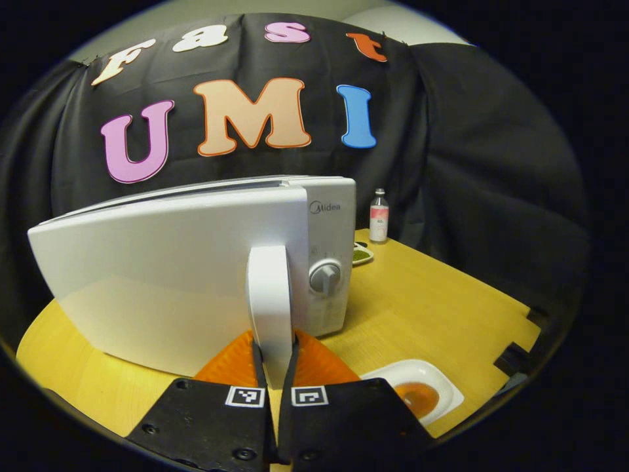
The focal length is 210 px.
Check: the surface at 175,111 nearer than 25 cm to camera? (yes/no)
no

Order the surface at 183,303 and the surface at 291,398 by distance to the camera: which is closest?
The surface at 291,398 is nearer.

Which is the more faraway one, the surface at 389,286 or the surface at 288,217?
It would be the surface at 389,286.

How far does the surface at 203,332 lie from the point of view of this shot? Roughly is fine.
It's roughly 13 cm from the lens.

